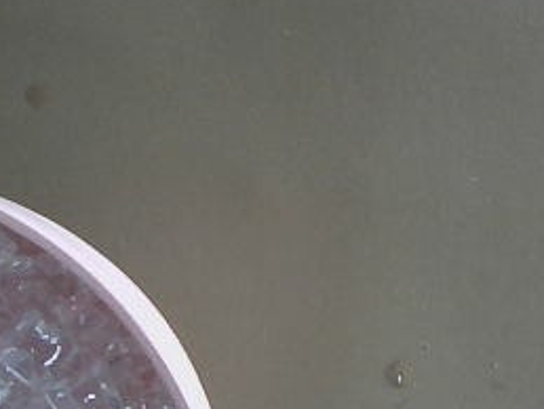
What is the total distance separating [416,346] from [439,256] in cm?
3.1

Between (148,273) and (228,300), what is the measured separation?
1.12 inches

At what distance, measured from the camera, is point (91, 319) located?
0.973 ft

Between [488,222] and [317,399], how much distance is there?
0.082m

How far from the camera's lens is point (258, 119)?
33.0 centimetres

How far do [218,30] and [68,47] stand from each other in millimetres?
50

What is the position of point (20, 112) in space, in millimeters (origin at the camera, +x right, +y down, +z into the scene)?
(-83, -31, 341)

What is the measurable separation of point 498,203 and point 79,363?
140 millimetres

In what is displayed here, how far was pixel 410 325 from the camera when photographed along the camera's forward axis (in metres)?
0.330

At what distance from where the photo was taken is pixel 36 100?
339 millimetres

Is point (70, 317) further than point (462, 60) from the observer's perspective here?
No

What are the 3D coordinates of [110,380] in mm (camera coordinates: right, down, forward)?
(-45, 50, 298)

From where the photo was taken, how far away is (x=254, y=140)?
33.1 cm

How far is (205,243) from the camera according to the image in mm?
336

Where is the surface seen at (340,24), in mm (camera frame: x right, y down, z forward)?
(22, -60, 323)

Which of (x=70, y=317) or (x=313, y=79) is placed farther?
(x=313, y=79)

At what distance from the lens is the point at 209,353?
34.0cm

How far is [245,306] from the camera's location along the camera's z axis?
1.104ft

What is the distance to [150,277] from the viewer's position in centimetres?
34.1

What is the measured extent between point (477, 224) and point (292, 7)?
0.096m
